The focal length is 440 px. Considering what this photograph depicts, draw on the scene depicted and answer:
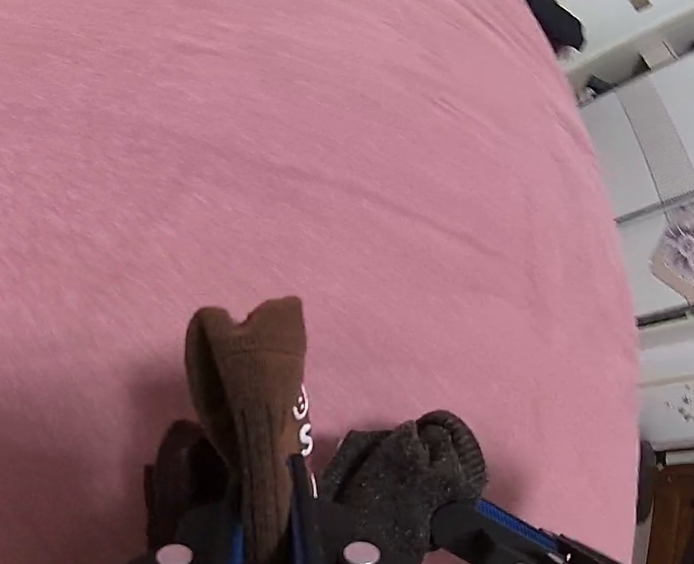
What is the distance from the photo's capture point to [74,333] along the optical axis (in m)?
0.12

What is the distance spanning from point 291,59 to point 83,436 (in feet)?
0.72

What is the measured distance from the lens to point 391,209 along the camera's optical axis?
238 mm

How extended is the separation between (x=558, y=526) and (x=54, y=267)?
0.35 meters

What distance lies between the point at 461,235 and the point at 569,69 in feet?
6.83

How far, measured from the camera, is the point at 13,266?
0.385 feet

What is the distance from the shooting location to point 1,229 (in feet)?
0.39

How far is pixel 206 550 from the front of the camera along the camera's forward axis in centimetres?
7.0

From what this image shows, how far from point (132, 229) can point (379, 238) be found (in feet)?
0.40

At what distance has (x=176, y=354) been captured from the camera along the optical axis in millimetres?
145

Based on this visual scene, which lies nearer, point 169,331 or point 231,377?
point 231,377

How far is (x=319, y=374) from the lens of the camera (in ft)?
0.58

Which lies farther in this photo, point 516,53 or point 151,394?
point 516,53

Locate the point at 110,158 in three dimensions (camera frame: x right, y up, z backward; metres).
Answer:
(-0.089, 0.053, -0.151)

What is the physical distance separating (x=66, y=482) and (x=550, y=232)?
393 millimetres

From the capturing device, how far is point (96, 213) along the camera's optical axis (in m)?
0.14

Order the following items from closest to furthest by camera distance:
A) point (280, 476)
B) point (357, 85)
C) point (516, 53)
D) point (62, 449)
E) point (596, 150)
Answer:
point (280, 476) → point (62, 449) → point (357, 85) → point (516, 53) → point (596, 150)

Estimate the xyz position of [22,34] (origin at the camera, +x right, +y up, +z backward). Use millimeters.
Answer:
(-139, 127, -141)

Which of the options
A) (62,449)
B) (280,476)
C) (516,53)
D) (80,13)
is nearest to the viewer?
(280,476)

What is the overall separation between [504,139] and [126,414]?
37.1 cm

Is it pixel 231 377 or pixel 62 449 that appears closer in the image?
pixel 231 377

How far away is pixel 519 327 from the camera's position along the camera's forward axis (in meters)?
0.29

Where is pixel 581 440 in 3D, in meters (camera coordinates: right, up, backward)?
(0.203, -0.119, -0.317)
